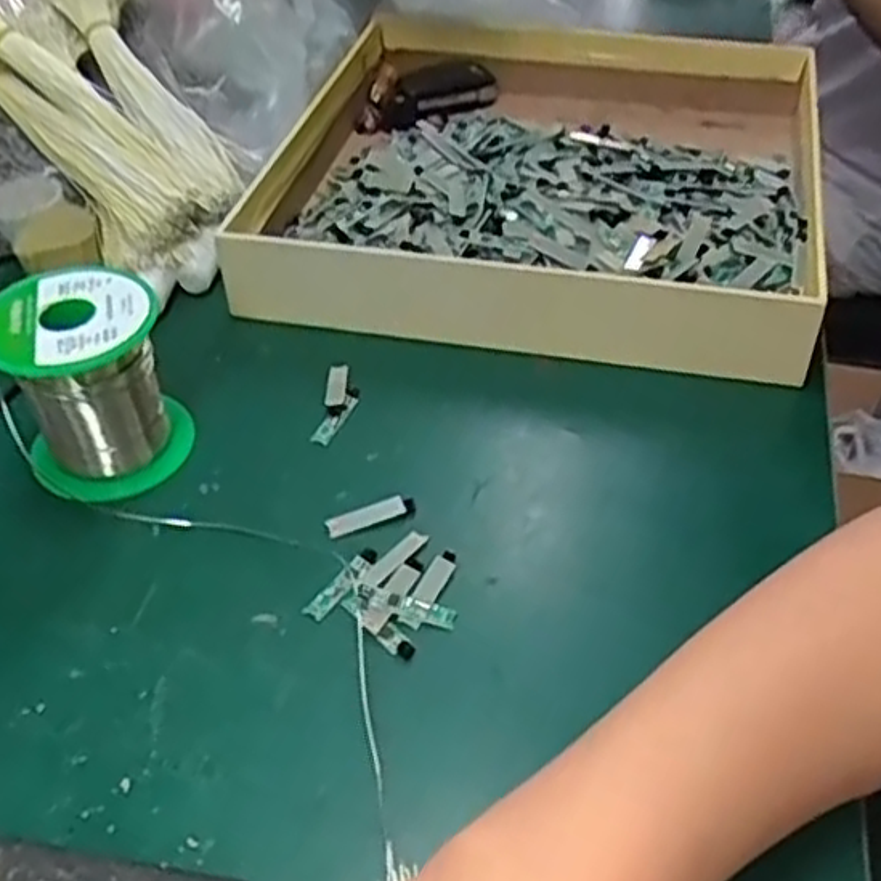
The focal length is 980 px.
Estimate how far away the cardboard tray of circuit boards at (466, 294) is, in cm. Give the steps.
Endpoints: (224, 225), (828, 298)
Real span ≈ 34.6 cm
Span in the image = √((828 − 224)² + (298 − 225)²) = 608 px
Distance from the camera = focal length × real span / span in the image = 980 × 34.6 / 608 = 55.8 cm
